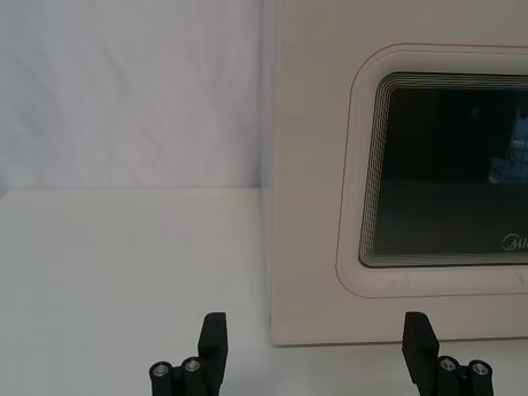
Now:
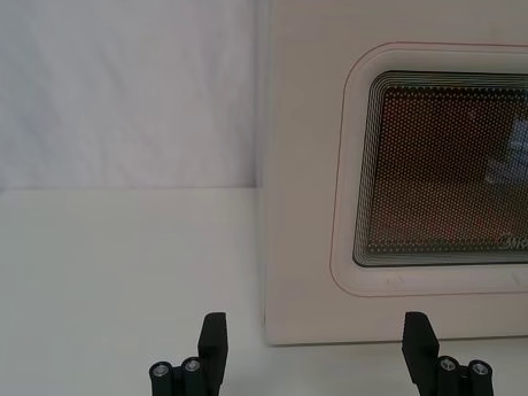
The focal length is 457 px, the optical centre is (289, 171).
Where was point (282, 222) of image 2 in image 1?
[288, 222]
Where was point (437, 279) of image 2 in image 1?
[442, 279]
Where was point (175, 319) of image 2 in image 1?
[180, 319]
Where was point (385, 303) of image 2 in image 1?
[390, 303]
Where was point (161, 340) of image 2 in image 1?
[166, 339]
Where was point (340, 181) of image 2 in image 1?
[346, 182]
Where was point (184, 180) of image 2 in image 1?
[188, 181]
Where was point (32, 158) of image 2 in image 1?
[37, 159]
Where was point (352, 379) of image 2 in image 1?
[358, 379]
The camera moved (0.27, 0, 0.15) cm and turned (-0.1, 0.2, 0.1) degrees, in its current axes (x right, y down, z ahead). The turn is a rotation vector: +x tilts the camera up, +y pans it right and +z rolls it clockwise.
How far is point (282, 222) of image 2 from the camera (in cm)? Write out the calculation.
In image 1: (288, 222)
Lens distortion: small
Without the rotation = (288, 222) rotated by (0.1, -0.2, -0.1) degrees = (286, 221)
Shift in x = 286 − 282 = 4 px, too small to triangulate
Depth ≈ 26.5 cm
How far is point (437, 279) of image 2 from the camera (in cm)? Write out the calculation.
In image 1: (442, 279)
Lens distortion: small
Without the rotation = (442, 279) rotated by (0.1, -0.2, -0.1) degrees = (440, 278)
Shift in x = 440 − 437 = 3 px, too small to triangulate
Depth ≈ 29.4 cm
